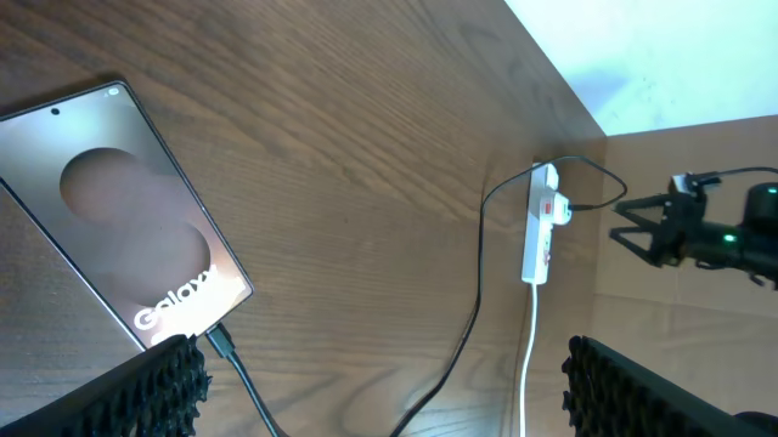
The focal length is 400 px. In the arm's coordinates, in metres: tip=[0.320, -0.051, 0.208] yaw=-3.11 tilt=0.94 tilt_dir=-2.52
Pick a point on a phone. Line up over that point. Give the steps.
Phone: pixel (92, 177)
Going straight down, the gripper lands at: (124, 277)
Offset right in the picture ≈ -0.017 m
Offset up in the picture ≈ 0.058 m
Picture right, in the arm's axes = (cos(yaw), sin(yaw)) = (cos(-3.11), sin(-3.11)) = (-1.000, -0.032)
Picture up, in the arm's axes = (-sin(yaw), cos(yaw)) = (0.032, -1.000)
Move = offset right × picture right + offset up × picture up = -0.017 × (-1.000, -0.032) + 0.058 × (0.032, -1.000) = (0.019, -0.057) m
New position = tip + move = (0.320, -0.051) + (0.019, -0.057) = (0.339, -0.108) m
Distance to move = √(0.019² + (-0.057)²) = 0.060 m
Lined up before the move (within 0.02 m)? 0.060 ≥ 0.02, so no
